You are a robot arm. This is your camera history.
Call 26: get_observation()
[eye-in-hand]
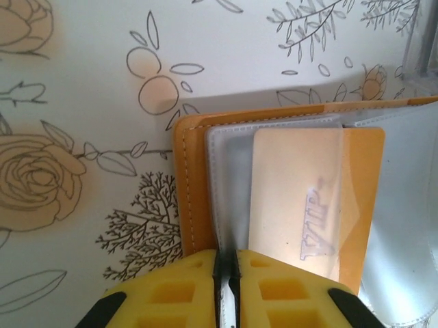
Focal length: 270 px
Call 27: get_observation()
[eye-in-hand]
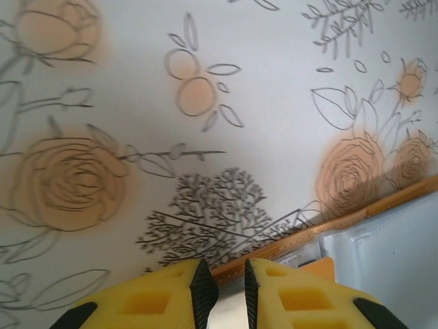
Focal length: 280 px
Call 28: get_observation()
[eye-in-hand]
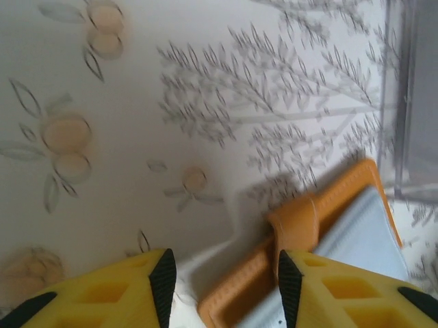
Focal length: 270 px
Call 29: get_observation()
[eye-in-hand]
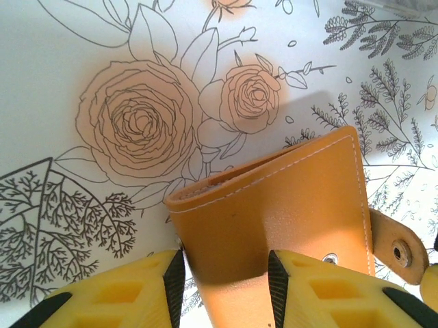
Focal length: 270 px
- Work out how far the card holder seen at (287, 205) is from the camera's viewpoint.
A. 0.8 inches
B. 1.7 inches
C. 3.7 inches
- C
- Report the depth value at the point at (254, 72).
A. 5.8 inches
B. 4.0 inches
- B
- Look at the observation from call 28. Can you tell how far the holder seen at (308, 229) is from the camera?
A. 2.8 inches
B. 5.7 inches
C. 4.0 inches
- C
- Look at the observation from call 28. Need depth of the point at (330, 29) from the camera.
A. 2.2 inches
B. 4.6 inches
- B
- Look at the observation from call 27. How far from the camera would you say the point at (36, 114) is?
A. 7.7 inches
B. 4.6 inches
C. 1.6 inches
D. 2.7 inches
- D
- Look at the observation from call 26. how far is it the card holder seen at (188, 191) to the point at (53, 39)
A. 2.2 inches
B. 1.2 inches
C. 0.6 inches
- A
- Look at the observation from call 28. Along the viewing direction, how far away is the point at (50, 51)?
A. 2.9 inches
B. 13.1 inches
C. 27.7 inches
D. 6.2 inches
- A
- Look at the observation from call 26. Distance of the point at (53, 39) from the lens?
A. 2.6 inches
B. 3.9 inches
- A
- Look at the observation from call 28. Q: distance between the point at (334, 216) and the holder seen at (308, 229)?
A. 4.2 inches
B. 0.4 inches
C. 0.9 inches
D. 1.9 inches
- C
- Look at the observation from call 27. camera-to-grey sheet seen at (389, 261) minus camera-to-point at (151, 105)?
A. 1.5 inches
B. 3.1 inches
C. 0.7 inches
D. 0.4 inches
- A
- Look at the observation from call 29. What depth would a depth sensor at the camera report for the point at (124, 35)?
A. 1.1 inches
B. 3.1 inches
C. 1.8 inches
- B
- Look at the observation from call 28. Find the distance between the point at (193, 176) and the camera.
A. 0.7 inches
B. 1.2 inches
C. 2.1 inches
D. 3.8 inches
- D
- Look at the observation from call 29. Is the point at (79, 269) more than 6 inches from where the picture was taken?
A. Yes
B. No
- B
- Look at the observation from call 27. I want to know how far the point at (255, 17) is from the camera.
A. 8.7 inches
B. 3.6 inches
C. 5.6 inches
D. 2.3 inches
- B
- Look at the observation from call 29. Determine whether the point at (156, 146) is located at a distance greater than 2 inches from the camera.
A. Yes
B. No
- A
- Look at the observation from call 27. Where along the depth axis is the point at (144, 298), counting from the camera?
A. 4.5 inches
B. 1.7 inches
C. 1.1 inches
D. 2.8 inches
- D
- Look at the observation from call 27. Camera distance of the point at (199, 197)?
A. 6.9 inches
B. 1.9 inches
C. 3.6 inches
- C
